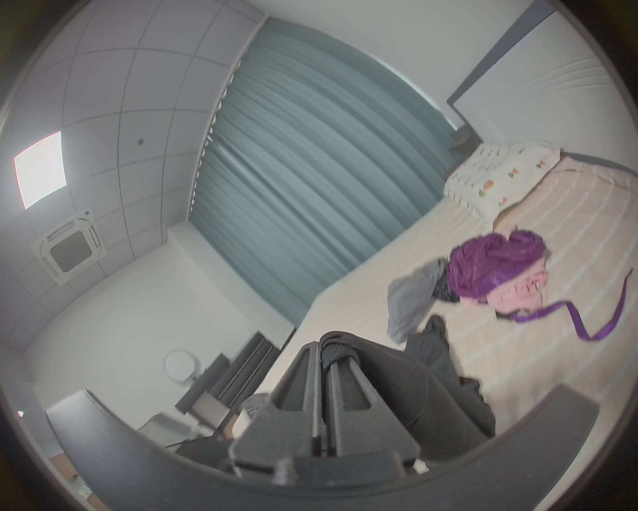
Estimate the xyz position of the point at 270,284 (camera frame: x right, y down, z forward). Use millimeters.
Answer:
(-768, 467, 2682)

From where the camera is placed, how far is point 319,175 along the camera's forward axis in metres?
1.583

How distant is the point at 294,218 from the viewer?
6.263ft

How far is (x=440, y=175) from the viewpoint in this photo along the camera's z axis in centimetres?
119.8

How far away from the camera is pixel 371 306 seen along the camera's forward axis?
81.3 centimetres

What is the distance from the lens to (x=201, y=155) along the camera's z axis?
1959 millimetres

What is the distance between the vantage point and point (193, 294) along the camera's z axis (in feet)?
8.183

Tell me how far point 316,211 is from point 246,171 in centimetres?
100.2

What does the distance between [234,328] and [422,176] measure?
328.8 cm

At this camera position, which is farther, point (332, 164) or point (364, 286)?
point (332, 164)

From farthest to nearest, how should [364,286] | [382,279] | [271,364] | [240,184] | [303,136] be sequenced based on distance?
[271,364]
[240,184]
[303,136]
[364,286]
[382,279]

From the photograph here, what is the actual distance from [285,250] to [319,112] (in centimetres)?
159.5

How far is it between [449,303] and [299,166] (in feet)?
5.492

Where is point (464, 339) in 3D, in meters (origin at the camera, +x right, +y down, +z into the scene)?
(0.354, 0.202, 0.312)

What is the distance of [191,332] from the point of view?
216.9 centimetres

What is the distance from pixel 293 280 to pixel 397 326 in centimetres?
205.4

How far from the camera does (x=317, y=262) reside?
2112 mm

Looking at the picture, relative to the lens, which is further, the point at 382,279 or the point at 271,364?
the point at 271,364

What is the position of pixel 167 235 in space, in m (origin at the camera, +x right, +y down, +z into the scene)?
(-2.772, -0.378, 2.508)

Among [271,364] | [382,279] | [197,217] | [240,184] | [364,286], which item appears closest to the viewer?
[382,279]

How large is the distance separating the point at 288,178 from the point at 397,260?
1.369 m

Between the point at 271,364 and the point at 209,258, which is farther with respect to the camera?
the point at 209,258

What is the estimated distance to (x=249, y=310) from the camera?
8.638 ft
